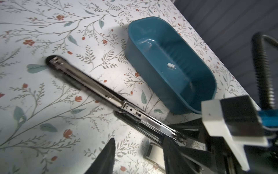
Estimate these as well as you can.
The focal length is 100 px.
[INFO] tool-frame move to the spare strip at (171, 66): Right: 4.1 inches, up: 0.2 inches, forward: 9.4 inches
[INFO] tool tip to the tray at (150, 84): 6.1 inches
